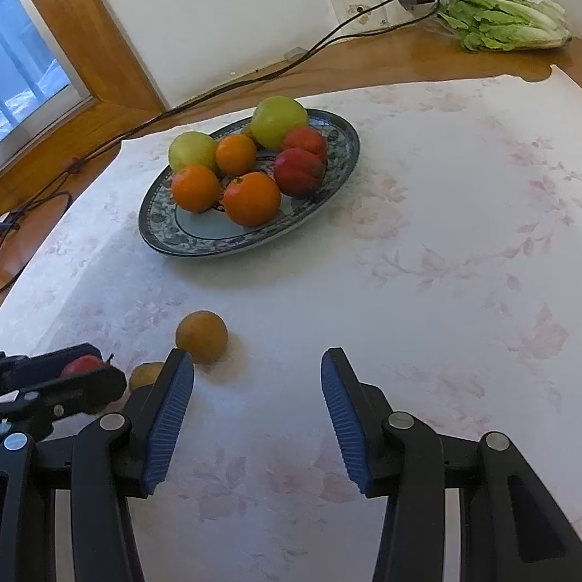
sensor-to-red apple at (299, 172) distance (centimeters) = 19.7
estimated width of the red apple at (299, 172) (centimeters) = 3.1
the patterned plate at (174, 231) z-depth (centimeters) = 23.9
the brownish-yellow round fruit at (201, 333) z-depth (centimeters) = 15.6
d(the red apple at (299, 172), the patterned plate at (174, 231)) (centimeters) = 10.0
